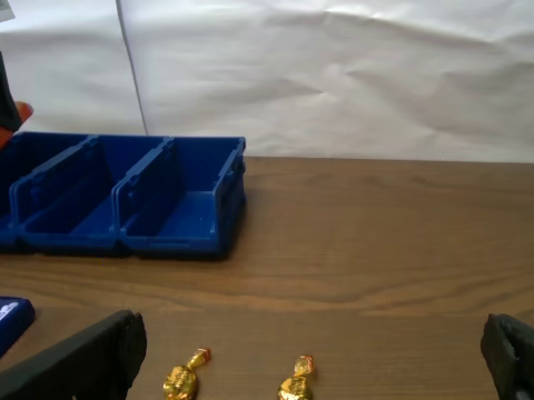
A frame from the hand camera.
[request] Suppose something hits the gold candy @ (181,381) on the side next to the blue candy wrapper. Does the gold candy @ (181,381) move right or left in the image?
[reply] Right
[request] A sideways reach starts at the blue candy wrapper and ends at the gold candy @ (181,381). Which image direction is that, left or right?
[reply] Right
